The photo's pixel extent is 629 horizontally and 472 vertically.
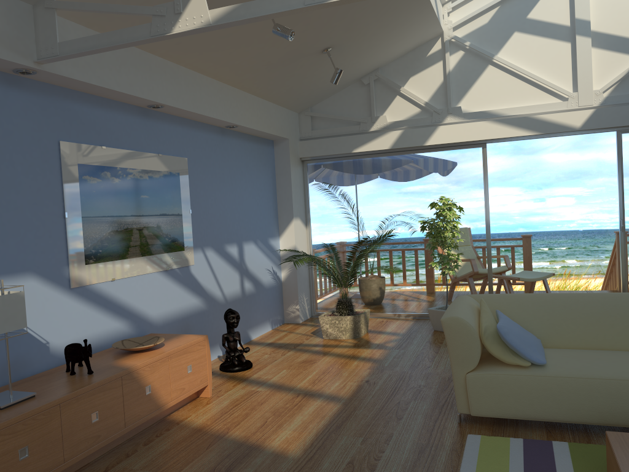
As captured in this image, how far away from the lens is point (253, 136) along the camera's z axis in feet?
19.8

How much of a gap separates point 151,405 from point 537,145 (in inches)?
426

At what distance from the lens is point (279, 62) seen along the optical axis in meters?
5.10

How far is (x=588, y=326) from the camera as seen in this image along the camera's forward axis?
3.51 metres

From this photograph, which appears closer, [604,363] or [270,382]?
[604,363]

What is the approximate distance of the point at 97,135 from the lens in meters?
3.76

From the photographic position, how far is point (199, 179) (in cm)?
495

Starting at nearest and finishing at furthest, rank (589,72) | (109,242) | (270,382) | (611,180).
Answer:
(109,242) < (270,382) < (589,72) < (611,180)

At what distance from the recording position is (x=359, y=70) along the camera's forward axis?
6.17m

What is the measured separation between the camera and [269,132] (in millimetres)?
5944

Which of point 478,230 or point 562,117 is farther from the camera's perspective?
point 478,230

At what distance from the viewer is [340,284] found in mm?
5662

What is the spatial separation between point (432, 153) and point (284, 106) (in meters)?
1.79

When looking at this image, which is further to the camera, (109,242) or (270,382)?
(270,382)

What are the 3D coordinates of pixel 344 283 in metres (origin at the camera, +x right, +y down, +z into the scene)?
(0.32, 0.49, 5.66)

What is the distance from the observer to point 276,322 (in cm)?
637

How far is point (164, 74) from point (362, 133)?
2.91 meters

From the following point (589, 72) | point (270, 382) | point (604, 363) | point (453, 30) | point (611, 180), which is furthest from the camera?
point (611, 180)

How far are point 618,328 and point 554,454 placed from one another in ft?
3.67

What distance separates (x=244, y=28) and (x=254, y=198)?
2109 mm

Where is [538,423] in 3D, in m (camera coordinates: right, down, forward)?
(1.31, 1.09, 3.18)

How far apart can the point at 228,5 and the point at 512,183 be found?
9670 mm

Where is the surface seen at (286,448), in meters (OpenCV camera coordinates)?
(-0.16, 1.18, 3.03)
